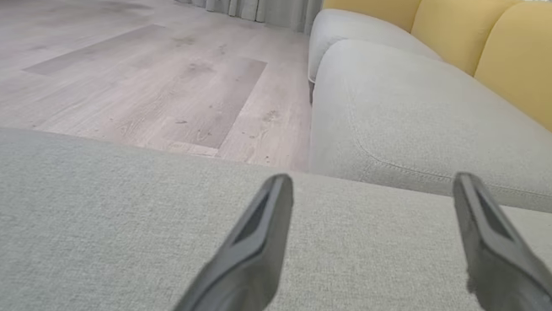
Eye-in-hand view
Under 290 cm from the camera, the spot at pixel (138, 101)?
yep
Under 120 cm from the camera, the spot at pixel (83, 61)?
nope
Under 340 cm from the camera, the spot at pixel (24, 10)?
yep
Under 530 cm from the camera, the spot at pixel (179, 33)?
yep
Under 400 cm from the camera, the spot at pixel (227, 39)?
yep
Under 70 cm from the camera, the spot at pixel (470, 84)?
nope
